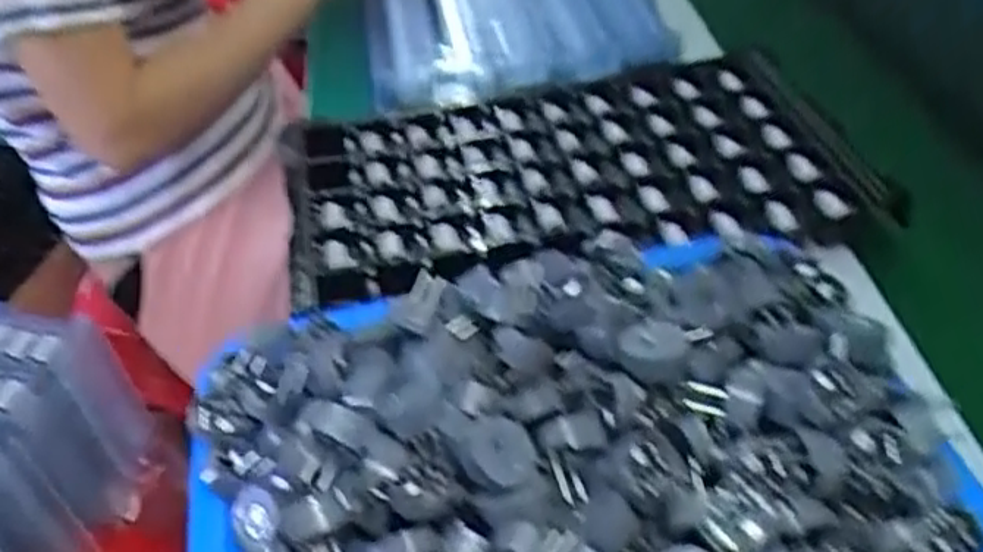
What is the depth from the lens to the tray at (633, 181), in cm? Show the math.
Opposite edges: (292, 263), (904, 188)
True size across the line of sight: about 39.4 cm
Size in pixels = sqrt((904 - 292)^2 + (263 - 188)^2) = 617 px
Focal length: about 880 px
Depth = focal length * true size / size in pixels = 880 * 39.4 / 617 = 56.2 cm
